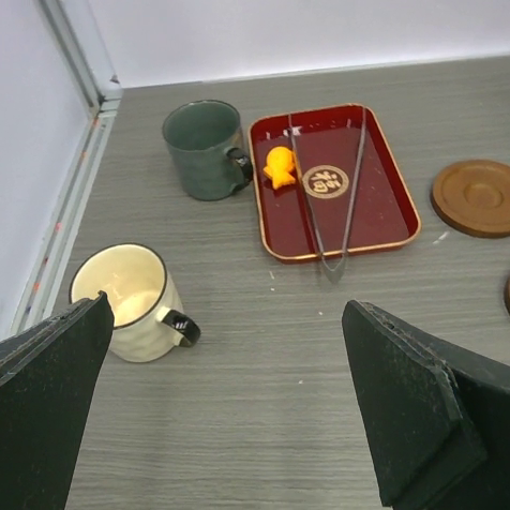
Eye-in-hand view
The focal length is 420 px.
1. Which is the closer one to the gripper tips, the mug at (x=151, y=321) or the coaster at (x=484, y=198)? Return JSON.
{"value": "mug"}
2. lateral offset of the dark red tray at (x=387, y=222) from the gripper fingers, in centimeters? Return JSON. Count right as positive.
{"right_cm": 17.2}
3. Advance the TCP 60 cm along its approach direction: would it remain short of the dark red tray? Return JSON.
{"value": false}
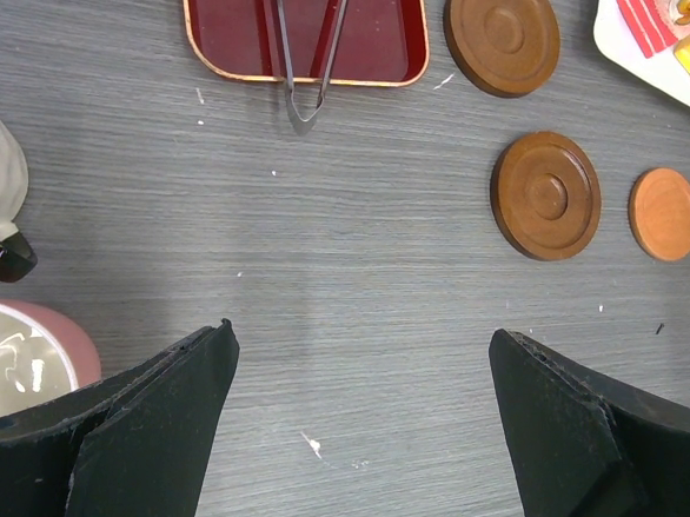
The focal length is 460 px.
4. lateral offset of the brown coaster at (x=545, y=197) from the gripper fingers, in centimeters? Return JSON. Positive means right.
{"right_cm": 15.1}
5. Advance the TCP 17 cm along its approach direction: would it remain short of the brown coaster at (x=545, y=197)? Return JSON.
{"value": true}
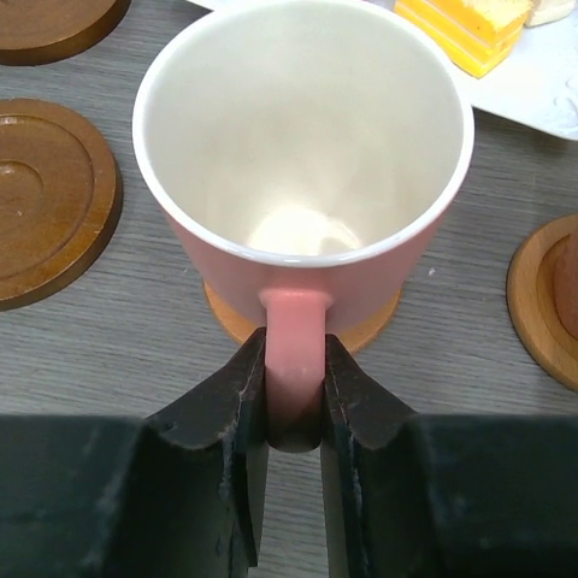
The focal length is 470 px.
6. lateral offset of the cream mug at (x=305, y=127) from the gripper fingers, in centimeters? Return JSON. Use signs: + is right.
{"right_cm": 0.3}
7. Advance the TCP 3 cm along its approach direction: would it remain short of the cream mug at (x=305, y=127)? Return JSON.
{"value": true}
